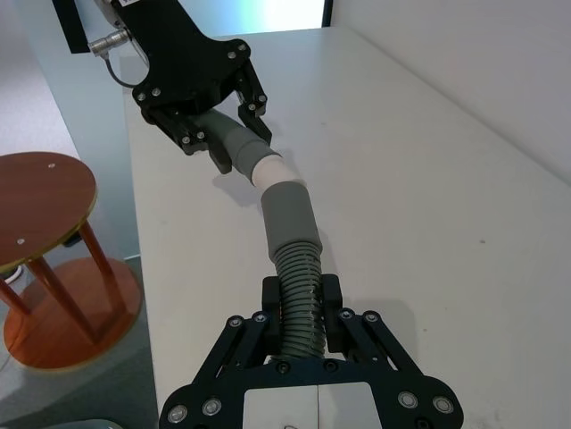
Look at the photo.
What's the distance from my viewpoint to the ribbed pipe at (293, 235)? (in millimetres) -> about 173 mm
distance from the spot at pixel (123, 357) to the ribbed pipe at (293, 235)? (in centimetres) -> about 115.5 cm
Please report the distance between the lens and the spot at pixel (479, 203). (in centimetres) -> about 40.1 cm
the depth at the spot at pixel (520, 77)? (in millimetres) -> about 474 mm
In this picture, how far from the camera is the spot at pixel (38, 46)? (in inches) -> about 31.7 in
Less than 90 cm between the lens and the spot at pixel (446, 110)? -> yes
